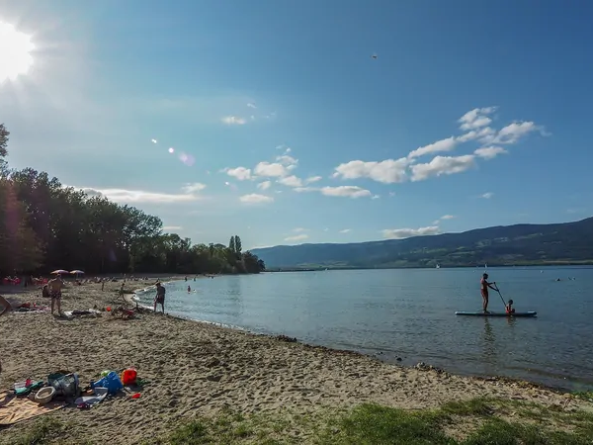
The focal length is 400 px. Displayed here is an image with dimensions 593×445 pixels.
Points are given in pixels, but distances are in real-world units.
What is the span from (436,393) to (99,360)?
984 centimetres

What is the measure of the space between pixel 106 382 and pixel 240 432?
432 cm

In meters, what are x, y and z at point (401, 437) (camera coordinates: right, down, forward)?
(1.63, 3.33, 6.15)

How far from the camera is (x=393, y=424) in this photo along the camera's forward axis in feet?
21.8

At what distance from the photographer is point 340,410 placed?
26.1ft

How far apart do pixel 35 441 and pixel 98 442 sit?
96 centimetres

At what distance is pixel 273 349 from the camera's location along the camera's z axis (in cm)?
1619

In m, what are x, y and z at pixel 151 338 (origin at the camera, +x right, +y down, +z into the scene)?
(-6.11, 4.91, 16.98)

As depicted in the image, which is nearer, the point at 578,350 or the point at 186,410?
the point at 186,410

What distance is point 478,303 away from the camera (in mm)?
41754

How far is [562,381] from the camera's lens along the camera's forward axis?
13.1 metres

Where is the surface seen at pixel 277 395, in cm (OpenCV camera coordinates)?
(-45, 406, 940)

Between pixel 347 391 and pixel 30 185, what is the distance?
295 ft

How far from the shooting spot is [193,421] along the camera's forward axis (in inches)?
287

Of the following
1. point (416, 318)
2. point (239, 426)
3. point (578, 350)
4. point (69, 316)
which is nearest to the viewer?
point (239, 426)

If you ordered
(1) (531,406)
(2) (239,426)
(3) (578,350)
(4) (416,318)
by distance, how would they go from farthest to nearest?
(4) (416,318) → (3) (578,350) → (1) (531,406) → (2) (239,426)

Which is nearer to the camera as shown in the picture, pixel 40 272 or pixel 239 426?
pixel 239 426

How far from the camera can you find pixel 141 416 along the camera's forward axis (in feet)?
25.3

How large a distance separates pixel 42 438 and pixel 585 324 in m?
29.8

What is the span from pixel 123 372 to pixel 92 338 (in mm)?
6965

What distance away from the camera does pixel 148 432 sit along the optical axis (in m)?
6.90

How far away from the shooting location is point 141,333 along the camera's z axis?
59.6ft

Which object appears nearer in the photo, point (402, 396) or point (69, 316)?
point (402, 396)
